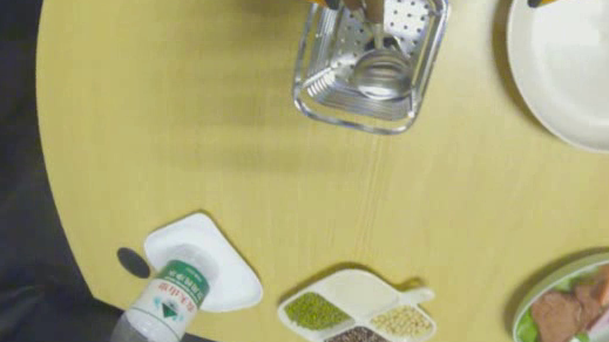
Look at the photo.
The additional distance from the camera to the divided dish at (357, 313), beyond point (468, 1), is seventeen centimetres.
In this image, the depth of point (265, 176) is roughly thirty-eight centimetres.
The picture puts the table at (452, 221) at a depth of thirty-six centimetres.
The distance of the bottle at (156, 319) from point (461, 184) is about thirty-four centimetres.
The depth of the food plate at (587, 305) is thirty-four centimetres.
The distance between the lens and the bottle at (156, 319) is thirty-three centimetres.
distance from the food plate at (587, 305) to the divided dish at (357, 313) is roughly twenty-eight centimetres
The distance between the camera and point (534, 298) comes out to thirty-five centimetres.
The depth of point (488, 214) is thirty-five centimetres.
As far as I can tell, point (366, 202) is thirty-seven centimetres from the camera.
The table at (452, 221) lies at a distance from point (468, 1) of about twenty-four centimetres.
